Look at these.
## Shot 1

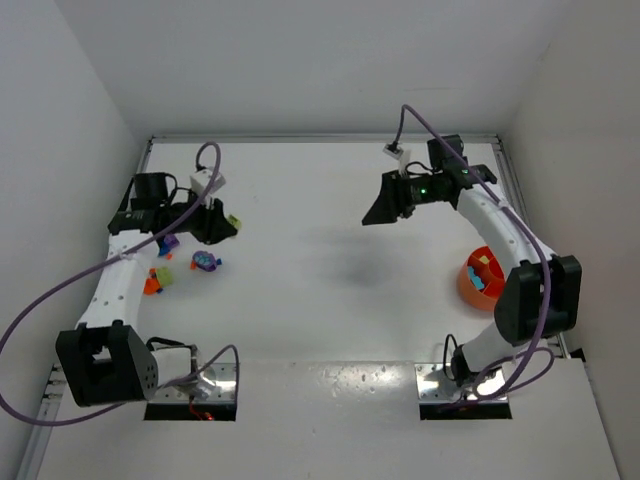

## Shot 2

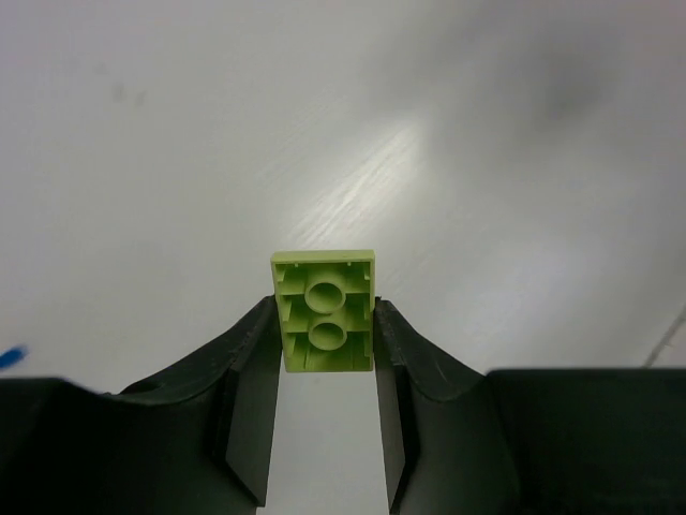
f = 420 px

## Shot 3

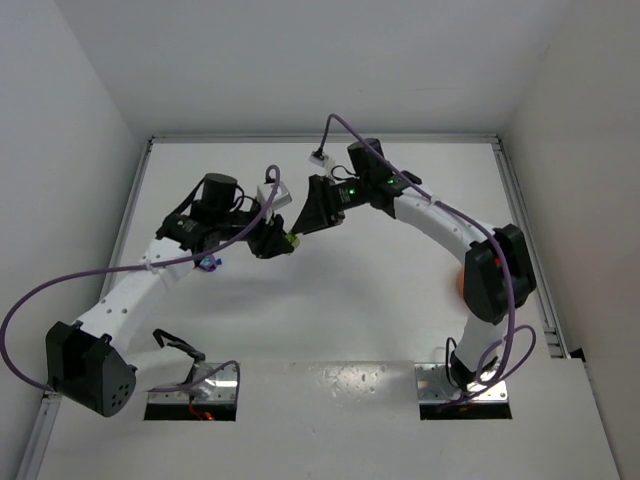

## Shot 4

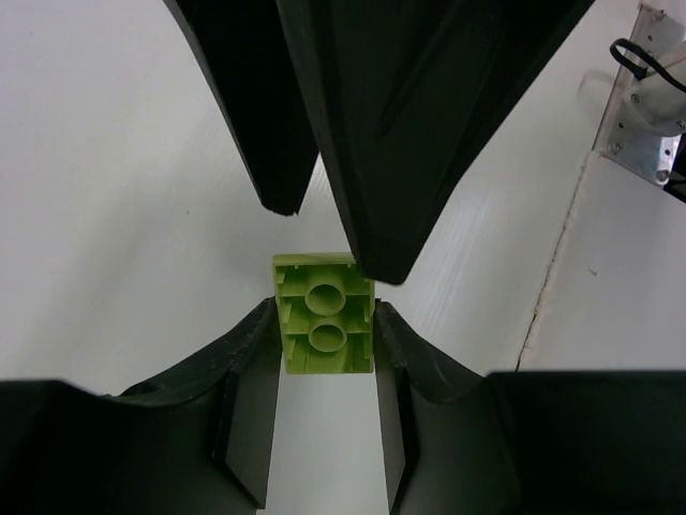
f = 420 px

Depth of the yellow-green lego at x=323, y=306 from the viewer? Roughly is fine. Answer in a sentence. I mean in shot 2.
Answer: That's 0.14 meters.
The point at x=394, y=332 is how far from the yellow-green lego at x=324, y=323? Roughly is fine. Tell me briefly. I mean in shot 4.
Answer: Around 0.04 meters, point to point.
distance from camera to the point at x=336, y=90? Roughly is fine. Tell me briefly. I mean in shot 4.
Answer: Approximately 0.07 meters.
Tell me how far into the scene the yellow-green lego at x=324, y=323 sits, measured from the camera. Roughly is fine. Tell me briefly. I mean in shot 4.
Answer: About 0.14 meters from the camera.
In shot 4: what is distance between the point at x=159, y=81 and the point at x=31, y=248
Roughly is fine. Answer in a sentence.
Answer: The distance is about 0.17 meters.
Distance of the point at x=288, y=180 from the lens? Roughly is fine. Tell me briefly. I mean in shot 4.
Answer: Looks like 0.15 meters.
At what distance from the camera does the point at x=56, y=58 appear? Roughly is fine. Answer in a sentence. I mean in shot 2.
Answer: That's 0.32 meters.
